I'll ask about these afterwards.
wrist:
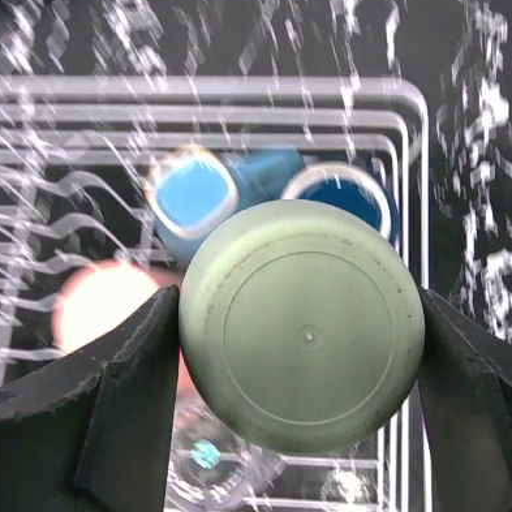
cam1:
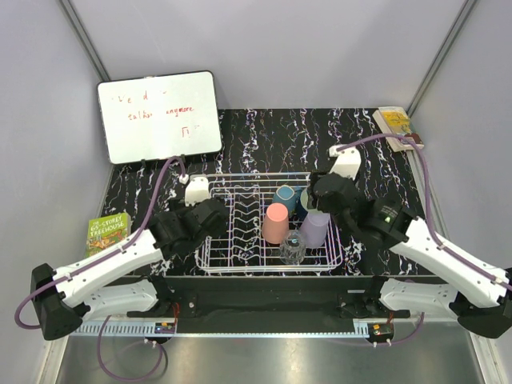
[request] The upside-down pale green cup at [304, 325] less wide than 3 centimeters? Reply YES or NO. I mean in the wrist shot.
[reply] NO
